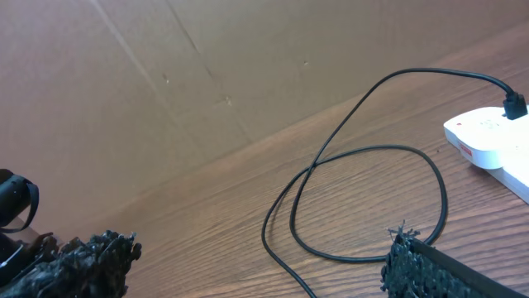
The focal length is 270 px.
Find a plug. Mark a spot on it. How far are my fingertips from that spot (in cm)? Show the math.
Where the fingertips would meet: at (261, 246), depth ≈ 9.5 cm
Plug: at (515, 106), depth ≈ 23.6 cm
Forward = object depth - fingertip depth = 23.6 - 9.5 = 14.1 cm
Right of the fingertips ≈ 22.5 cm
Down from the fingertips ≈ -7.2 cm
Distance = sqrt(forward^2 + right^2 + down^2) = sqrt(14.1^2 + 22.5^2 + (-7.2)^2) = 27.5 cm
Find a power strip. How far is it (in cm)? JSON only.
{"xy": [489, 137], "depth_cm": 25.0}
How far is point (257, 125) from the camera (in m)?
0.648
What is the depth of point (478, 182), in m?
0.278
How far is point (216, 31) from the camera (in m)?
0.557
